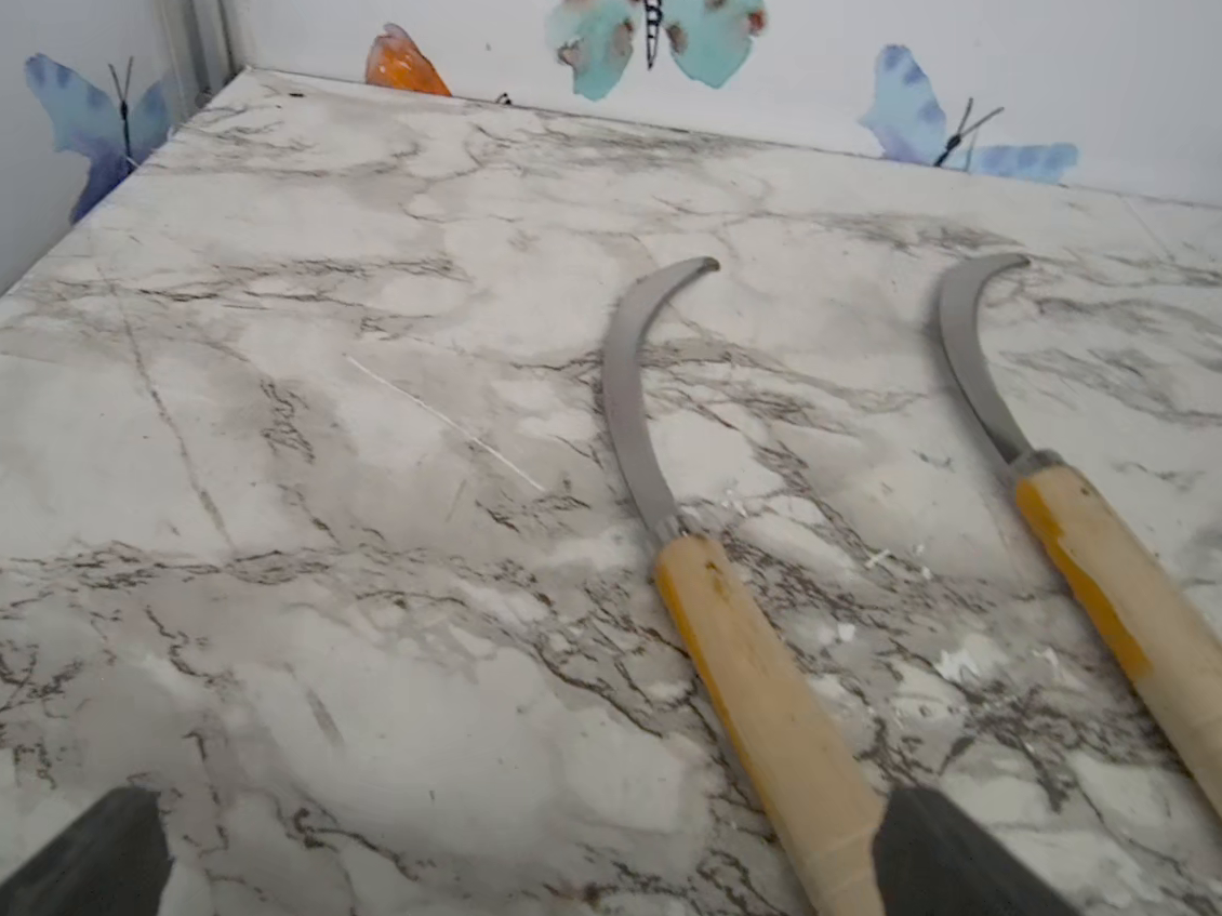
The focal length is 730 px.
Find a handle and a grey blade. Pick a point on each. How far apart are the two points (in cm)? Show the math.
Handle: at (818, 800), depth ≈ 15.7 cm
Grey blade: at (652, 291), depth ≈ 31.3 cm
Offset in the image plane ≈ 12.5 cm
Depth offset = 31.3 − 15.7 = 15.6 cm
Straight-line distance = √(offset in the image plane² + depth offset²) = √(12.5² + 15.6²) = 20.0 cm
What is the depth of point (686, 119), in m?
0.46
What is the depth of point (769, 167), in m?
0.40
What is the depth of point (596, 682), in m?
0.19
